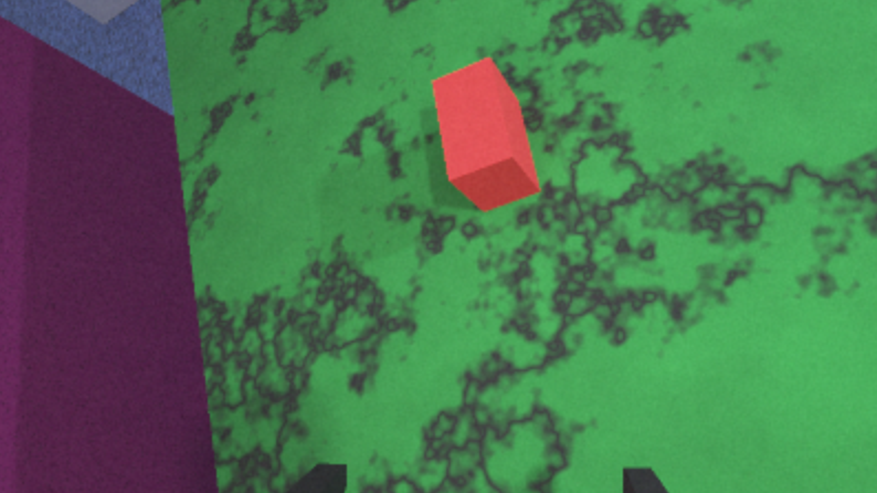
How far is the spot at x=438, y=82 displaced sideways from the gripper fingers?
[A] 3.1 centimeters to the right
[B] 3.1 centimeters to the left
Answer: B
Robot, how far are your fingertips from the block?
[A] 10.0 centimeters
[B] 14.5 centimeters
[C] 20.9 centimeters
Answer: B
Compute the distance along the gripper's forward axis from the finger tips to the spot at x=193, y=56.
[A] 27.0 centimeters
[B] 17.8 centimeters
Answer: A
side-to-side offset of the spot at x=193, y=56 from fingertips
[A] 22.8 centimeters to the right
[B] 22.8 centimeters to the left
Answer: B
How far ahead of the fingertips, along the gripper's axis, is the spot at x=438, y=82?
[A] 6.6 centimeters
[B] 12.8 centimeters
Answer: B
